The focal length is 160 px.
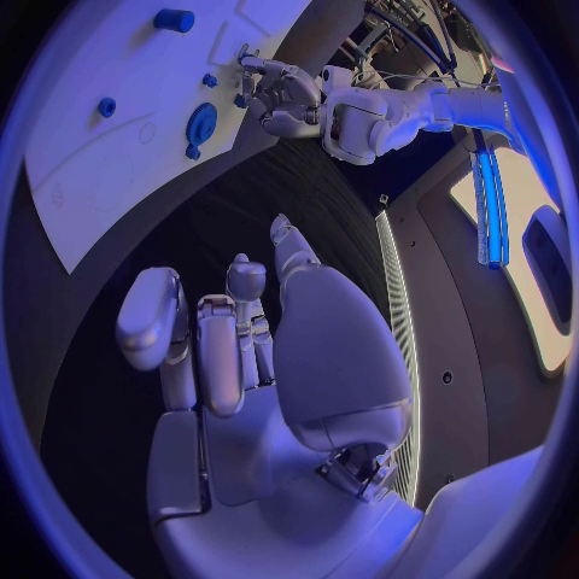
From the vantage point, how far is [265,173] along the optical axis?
3.657 ft

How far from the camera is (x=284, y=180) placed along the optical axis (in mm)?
1236

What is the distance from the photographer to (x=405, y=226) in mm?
1943

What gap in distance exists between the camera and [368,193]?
101.68 inches

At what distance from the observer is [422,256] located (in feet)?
4.94

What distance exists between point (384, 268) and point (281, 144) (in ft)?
5.98

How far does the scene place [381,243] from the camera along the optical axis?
2297mm

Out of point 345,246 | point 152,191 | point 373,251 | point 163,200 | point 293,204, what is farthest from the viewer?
point 373,251

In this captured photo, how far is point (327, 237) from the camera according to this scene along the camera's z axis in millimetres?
1336

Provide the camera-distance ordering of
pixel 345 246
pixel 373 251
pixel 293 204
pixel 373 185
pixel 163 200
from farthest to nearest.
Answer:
pixel 373 185, pixel 373 251, pixel 345 246, pixel 293 204, pixel 163 200

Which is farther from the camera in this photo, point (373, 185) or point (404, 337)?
point (373, 185)

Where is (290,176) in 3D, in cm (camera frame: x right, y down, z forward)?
(4.3, -79.9, 131.9)

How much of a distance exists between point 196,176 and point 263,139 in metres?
0.33

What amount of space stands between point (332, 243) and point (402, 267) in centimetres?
113.3

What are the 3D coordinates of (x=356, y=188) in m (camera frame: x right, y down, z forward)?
(1.304, -1.471, 2.609)

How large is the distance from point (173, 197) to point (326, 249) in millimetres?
1135

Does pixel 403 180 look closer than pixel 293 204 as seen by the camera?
No

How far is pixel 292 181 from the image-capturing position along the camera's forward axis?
131.5 centimetres

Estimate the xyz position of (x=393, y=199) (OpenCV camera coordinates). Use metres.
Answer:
(2.003, -1.322, 2.446)

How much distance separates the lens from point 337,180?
7.086 ft

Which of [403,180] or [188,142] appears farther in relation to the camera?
[403,180]

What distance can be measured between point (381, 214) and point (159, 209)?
129.78 inches

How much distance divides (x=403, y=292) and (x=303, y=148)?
1888 millimetres
